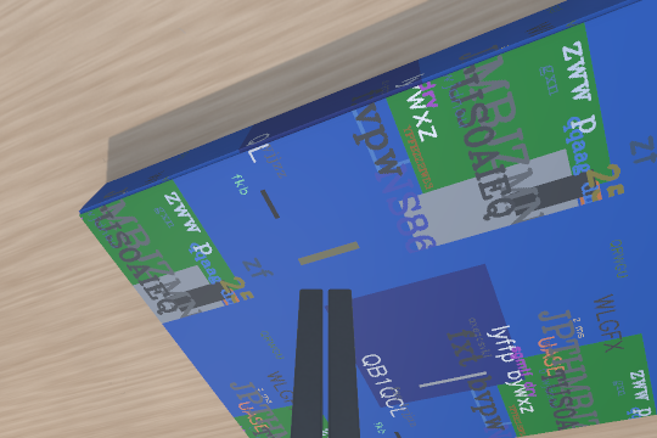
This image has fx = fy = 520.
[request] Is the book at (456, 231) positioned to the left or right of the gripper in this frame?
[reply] right
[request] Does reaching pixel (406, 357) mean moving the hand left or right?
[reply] right
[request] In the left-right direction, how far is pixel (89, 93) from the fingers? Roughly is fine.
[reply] 79 mm left
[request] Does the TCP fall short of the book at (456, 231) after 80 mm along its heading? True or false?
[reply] false
